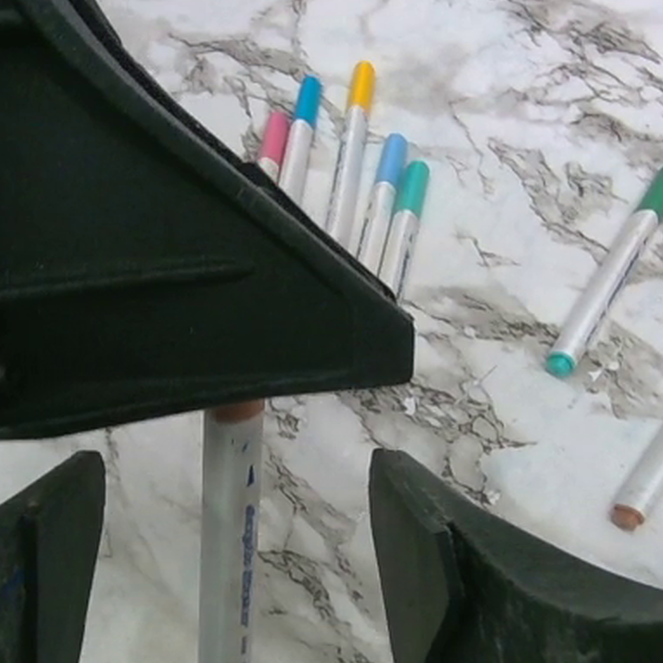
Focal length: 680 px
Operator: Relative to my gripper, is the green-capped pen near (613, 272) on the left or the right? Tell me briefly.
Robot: The answer is right.
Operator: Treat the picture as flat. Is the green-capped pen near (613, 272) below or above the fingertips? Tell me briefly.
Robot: The green-capped pen near (613, 272) appears above the fingertips in the picture.
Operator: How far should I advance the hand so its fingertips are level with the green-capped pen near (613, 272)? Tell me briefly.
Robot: I'd say 0.157 m.
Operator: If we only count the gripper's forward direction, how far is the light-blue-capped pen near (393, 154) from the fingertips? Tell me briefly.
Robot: 0.235 m forward.
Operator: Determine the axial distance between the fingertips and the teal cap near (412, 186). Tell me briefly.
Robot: The teal cap near (412, 186): 0.216 m.
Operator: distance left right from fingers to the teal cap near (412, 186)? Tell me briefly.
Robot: 0.084 m to the right or so.
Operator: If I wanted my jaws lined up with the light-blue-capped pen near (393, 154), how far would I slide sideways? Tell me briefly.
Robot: That's 0.076 m to the right.
